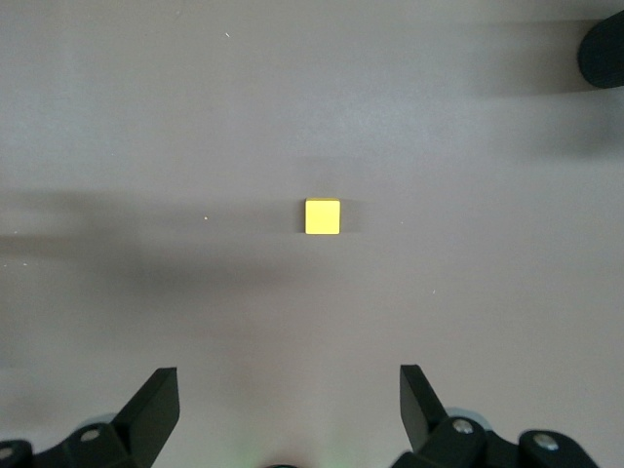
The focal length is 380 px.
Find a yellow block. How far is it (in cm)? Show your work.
Location: (323, 215)
Endpoints: (322, 198), (322, 234)
Apparent size = 234 − 198 = 36 px
Real size ≈ 5.3 cm
Distance from the camera = focal length × real size / apparent size = 380 × 5.3 / 36 = 55.9 cm
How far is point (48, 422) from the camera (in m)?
0.68
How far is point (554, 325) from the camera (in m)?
0.62
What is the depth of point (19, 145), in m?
0.58
